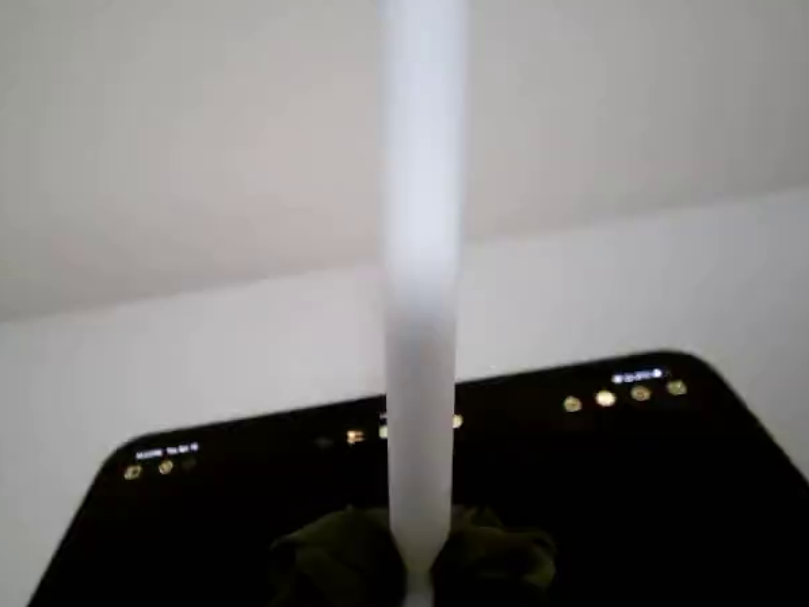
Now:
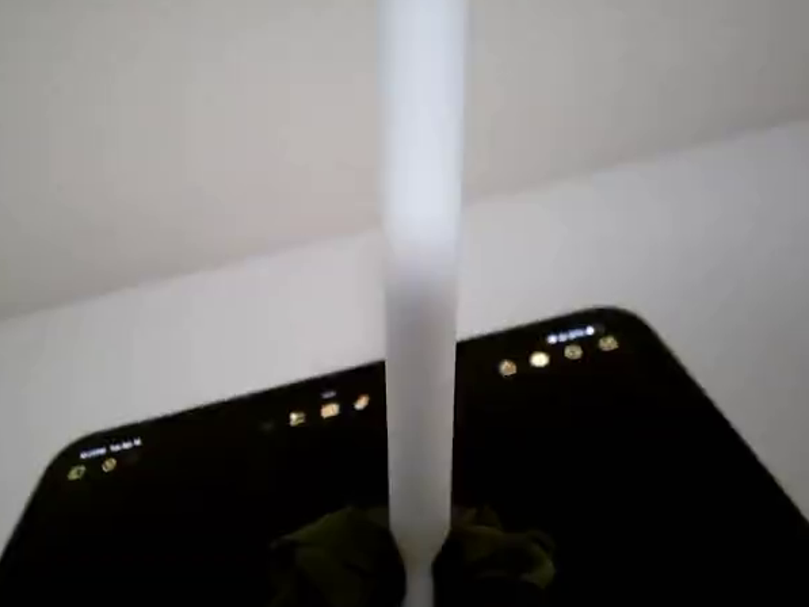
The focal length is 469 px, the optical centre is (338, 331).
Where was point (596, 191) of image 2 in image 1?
[653, 235]
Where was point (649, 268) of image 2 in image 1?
[713, 316]
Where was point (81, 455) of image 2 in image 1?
[138, 456]
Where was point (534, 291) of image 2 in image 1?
[594, 330]
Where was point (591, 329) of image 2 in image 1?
[658, 372]
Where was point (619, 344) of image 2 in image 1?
[687, 389]
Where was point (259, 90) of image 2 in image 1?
[332, 115]
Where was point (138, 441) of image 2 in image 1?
[195, 446]
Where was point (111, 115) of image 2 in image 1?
[188, 130]
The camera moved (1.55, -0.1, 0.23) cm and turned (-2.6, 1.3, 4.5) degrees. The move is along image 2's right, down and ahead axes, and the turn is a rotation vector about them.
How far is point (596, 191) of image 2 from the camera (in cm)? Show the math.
Match in image 1: (653, 235)
Lens distortion: small
Without the rotation = (653, 235) rotated by (2.6, -1.3, -4.5) degrees = (632, 190)
Shift in x = 632 − 596 = 36 px
Pixels from centre = 632 − 338 = 294 px
Depth = (focal length × move right − pixels from centre × move ahead) ÷ shift = (469 × 1.55 − 294 × 0.23) ÷ 36 = (726.95 − 67.62) ÷ 36 = 659.33 ÷ 36 = 18.3 cm
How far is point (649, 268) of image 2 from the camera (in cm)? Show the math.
Match in image 1: (713, 316)
Lens distortion: small
Without the rotation = (713, 316) rotated by (2.6, -1.3, -4.5) degrees = (694, 267)
Shift in x = 694 − 649 = 45 px
Pixels from centre = 694 − 338 = 356 px
Depth = (focal length × move right − pixels from centre × move ahead) ÷ shift = (469 × 1.55 − 356 × 0.23) ÷ 45 = (726.95 − 81.88) ÷ 45 = 645.07 ÷ 45 = 14.3 cm
